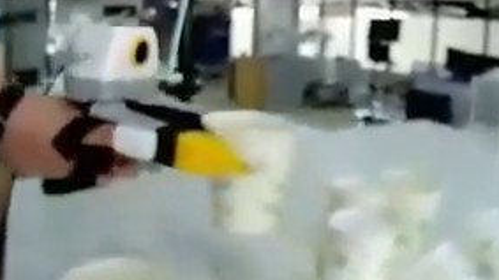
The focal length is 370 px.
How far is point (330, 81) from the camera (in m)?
5.328
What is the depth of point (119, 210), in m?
0.471
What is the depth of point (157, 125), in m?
0.260
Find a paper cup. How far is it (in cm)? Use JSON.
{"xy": [249, 201], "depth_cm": 27.0}
